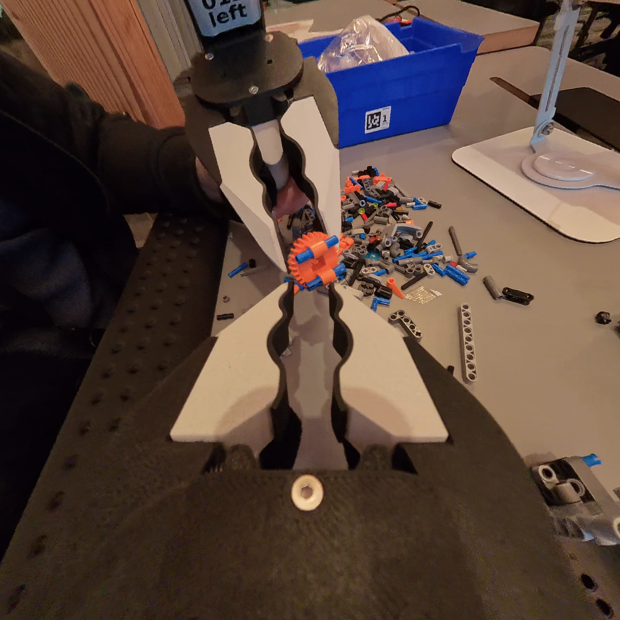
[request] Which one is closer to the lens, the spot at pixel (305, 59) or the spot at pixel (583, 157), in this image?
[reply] spot at pixel (305, 59)
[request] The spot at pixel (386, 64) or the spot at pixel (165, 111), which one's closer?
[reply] spot at pixel (386, 64)
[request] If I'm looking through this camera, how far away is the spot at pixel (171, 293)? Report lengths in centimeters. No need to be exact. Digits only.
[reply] 26
